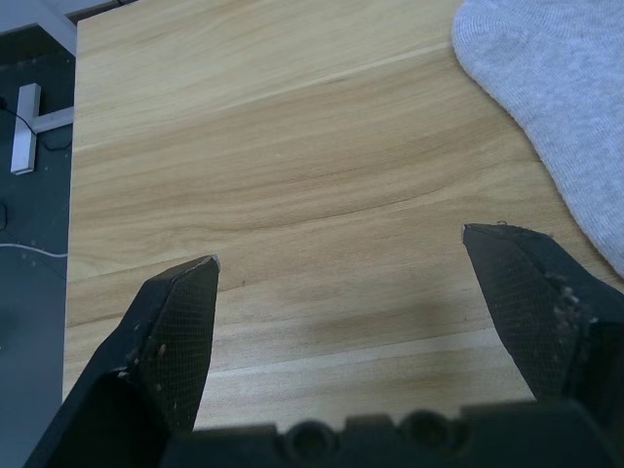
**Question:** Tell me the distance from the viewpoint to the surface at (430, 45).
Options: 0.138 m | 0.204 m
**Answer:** 0.204 m

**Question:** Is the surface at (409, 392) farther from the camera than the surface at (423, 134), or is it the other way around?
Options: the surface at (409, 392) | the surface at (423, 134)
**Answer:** the surface at (423, 134)

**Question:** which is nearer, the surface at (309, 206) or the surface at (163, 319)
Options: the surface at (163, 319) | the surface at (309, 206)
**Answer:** the surface at (163, 319)

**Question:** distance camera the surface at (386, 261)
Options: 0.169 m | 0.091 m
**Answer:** 0.169 m

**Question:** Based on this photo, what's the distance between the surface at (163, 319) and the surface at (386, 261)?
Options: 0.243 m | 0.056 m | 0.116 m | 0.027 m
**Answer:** 0.116 m

